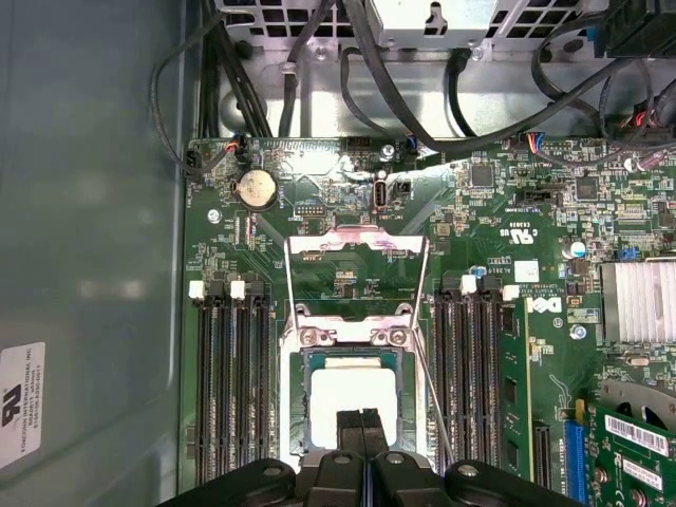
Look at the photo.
Between the surface at (x=558, y=63) and the surface at (x=415, y=368), the one closer to the camera is the surface at (x=415, y=368).
Between the surface at (x=133, y=207) and the cpu cover seen at (x=357, y=236), the one closer to the camera is the surface at (x=133, y=207).
Between the surface at (x=78, y=24) and the surface at (x=602, y=340), the one closer to the camera is the surface at (x=78, y=24).
The camera sees the surface at (x=199, y=294) at a depth of 0.205m.
The surface at (x=166, y=227) sits 0.210m from the camera.
